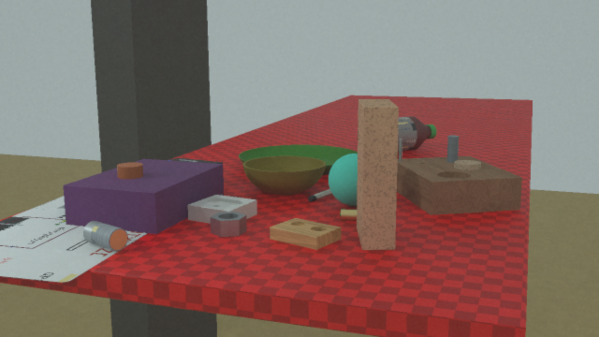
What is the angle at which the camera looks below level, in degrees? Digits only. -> 12
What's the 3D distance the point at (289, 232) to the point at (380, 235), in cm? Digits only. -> 10.5
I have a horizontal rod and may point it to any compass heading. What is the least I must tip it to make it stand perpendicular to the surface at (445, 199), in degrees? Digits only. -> 0
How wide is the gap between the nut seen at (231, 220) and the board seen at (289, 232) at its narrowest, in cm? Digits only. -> 3.9
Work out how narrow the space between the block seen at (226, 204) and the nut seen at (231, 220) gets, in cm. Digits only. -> 0.5
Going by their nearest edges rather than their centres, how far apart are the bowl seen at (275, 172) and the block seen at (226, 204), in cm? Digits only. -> 7.5
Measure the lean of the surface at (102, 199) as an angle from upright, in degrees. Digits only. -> 0
